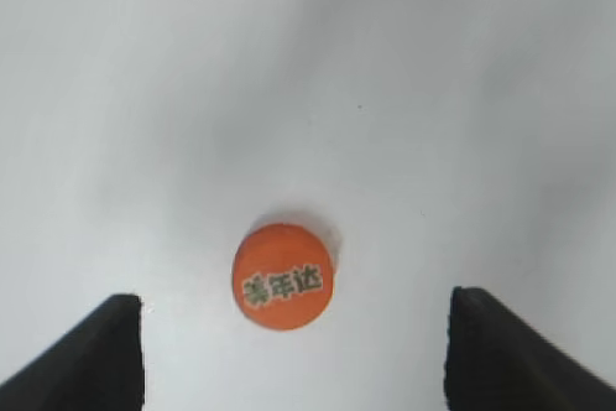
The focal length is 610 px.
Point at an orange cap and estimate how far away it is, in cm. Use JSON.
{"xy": [282, 276], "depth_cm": 15.7}
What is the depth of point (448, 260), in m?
0.175
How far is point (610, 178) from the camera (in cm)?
16.9
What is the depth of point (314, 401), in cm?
18.8
